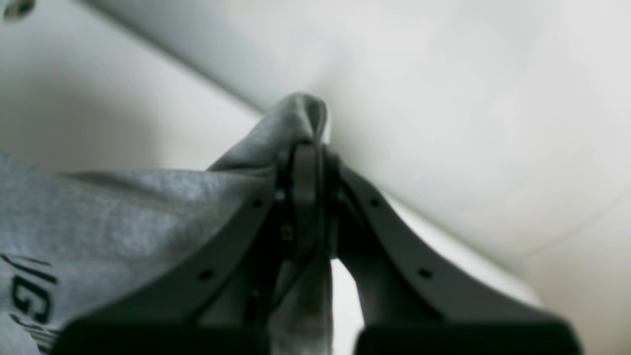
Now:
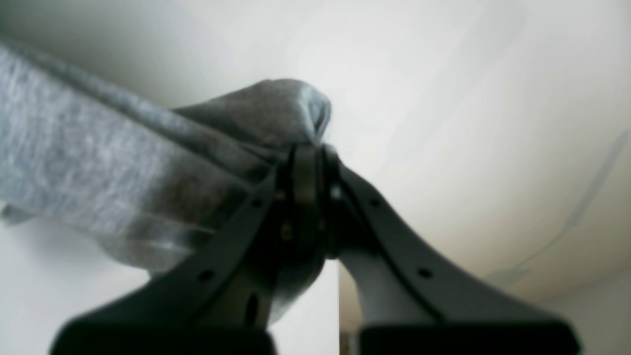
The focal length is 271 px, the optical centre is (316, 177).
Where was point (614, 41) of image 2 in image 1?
out of view
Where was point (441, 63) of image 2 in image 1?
out of view
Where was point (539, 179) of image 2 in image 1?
out of view
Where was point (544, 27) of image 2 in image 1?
out of view
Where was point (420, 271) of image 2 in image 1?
on the gripper
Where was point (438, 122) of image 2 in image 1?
out of view
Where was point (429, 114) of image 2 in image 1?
out of view
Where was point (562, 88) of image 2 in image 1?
out of view
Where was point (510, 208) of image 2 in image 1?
out of view
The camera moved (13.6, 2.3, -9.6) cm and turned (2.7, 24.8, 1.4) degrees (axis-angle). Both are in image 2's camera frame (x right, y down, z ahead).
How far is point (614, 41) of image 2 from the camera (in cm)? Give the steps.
In image 1: out of view, so can't triangulate
Depth ≈ 39.3 cm
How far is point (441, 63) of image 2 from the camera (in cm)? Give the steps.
In image 1: out of view, so can't triangulate
Depth ≈ 40.7 cm
